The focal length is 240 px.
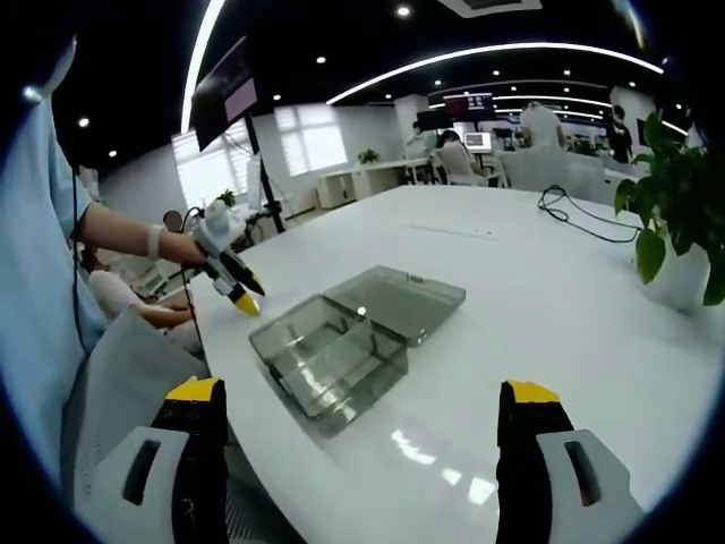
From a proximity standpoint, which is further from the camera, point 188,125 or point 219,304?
point 188,125

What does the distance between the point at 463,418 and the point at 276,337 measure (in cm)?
24.2

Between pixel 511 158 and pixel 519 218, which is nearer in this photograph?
pixel 519 218

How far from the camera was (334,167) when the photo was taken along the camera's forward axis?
16.783ft

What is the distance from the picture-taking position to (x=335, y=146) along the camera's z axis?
498.2 centimetres

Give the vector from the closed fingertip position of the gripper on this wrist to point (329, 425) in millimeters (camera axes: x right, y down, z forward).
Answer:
(-33, 64, 49)

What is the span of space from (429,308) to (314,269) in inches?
12.25

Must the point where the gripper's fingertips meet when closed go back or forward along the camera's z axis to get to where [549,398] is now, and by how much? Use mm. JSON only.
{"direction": "back", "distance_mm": 55}

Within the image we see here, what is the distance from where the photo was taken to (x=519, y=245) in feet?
1.379

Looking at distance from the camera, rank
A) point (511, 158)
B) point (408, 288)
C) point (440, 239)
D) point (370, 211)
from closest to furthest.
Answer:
point (408, 288) < point (440, 239) < point (370, 211) < point (511, 158)

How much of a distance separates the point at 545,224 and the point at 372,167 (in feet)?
11.633

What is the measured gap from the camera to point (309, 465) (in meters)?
0.160

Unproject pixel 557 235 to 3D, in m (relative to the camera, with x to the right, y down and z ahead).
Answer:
(0.457, -0.098, 0.421)

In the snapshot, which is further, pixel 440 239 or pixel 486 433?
pixel 440 239

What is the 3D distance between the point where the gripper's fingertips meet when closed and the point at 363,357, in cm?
14.6

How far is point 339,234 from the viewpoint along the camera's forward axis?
2.336 feet

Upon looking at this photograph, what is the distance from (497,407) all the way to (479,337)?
97 mm

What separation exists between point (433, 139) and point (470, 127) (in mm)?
692

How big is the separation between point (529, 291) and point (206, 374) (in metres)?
0.501

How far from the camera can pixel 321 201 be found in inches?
196.34

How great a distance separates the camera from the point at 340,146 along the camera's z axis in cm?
505.0

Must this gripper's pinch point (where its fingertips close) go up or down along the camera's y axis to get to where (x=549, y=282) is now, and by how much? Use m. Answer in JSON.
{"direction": "up", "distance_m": 0.053}

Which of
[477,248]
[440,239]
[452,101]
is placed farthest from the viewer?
[452,101]

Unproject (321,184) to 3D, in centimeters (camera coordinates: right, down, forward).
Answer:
(-89.2, -195.8, 474.6)

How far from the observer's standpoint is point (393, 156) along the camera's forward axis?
19.093ft

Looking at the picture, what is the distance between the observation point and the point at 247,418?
0.211 metres

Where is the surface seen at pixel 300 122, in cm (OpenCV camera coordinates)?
(-137.8, -339.0, 436.9)
